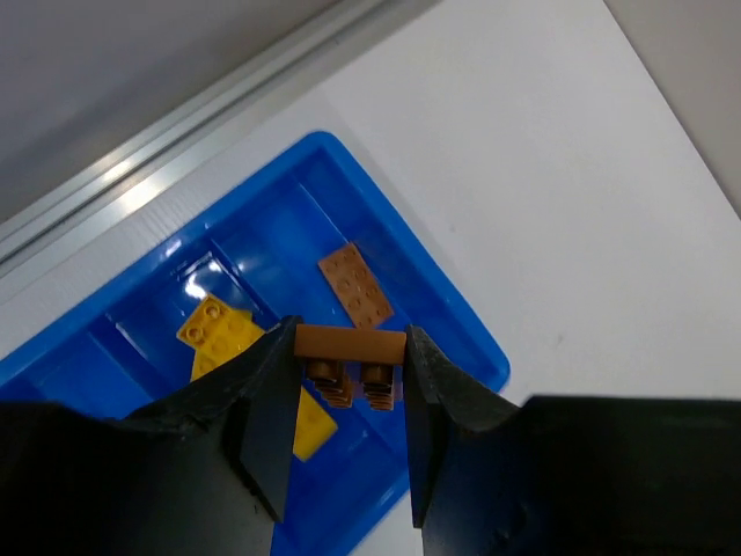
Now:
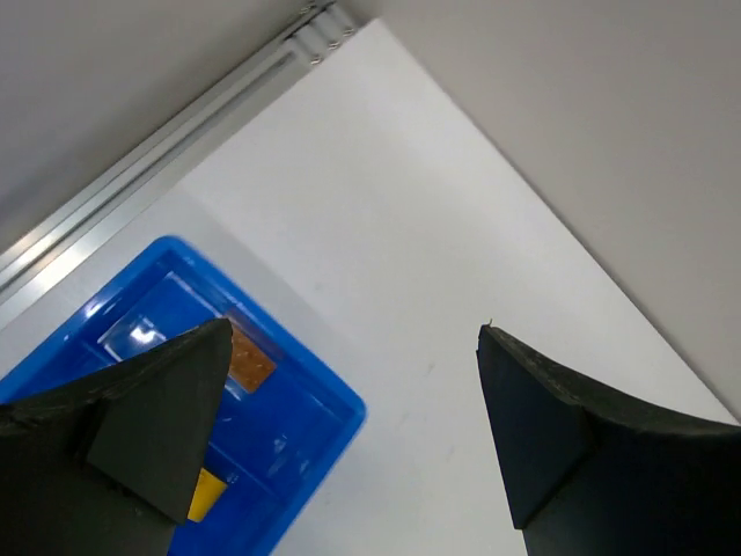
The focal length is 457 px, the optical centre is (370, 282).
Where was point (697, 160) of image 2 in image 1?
out of view
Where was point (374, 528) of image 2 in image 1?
hidden
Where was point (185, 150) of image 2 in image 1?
[325, 54]
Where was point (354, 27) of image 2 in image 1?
out of view
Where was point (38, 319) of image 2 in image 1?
[160, 217]
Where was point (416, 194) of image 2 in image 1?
[569, 138]
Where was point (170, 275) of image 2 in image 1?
[300, 187]
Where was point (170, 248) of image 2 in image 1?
[321, 147]
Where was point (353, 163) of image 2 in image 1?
[505, 93]
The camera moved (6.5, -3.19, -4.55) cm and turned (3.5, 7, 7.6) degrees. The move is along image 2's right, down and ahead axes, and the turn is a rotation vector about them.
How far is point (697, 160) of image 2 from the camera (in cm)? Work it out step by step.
In image 1: out of view, so can't triangulate
Estimated depth ~ 42.9 cm
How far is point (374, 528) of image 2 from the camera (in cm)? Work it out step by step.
In image 1: hidden, so can't triangulate
Estimated depth ~ 41.1 cm
